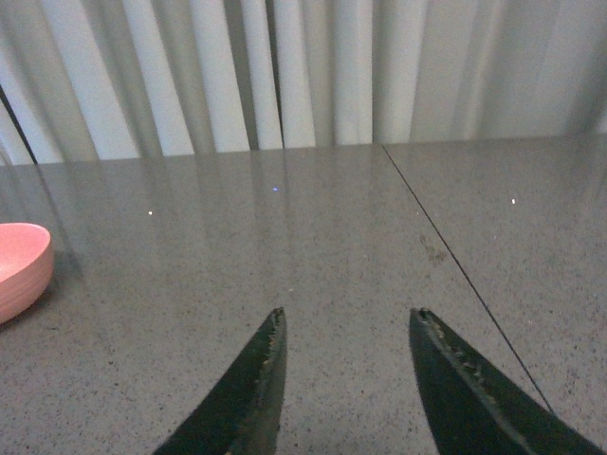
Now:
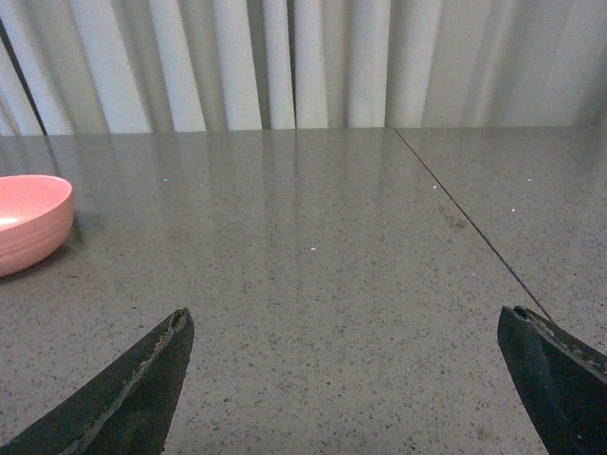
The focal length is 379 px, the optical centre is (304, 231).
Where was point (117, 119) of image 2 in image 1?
[105, 144]
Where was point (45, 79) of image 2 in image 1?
[32, 108]
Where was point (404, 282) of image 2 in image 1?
[379, 325]
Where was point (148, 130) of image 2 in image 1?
[136, 155]
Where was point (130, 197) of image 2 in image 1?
[114, 234]
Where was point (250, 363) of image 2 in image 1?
hidden
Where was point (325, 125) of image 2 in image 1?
[313, 143]
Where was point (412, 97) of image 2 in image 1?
[398, 111]
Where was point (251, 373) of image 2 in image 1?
hidden
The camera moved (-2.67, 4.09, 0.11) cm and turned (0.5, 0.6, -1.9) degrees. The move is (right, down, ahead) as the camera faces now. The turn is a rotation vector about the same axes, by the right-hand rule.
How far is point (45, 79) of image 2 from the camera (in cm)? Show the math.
In image 1: (32, 108)
Lens distortion: small
Without the rotation = (32, 108) rotated by (-0.5, -0.6, 1.9) degrees = (31, 102)
Parallax in y = 102 - 79 = 23 px
Pixels from centre = 102 - 231 = -129 px
Depth = (focal length · move down - pixels from centre · move ahead) / parallax = (379 · 4.09 - (-129) · 0.11) / 23 = (1550.11 - (-14.19)) / 23 = 1564.3 / 23 = 68.0 cm
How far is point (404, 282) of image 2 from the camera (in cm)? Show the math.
In image 1: (379, 325)
Lens distortion: small
Without the rotation = (379, 325) rotated by (-0.5, -0.6, 1.9) degrees = (372, 331)
Parallax in y = 331 - 282 = 49 px
Pixels from centre = 331 - 231 = 100 px
Depth = (focal length · move down - pixels from centre · move ahead) / parallax = (379 · 4.09 - 100 · 0.11) / 49 = (1550.11 - 11) / 49 = 1539.11 / 49 = 31.4 cm
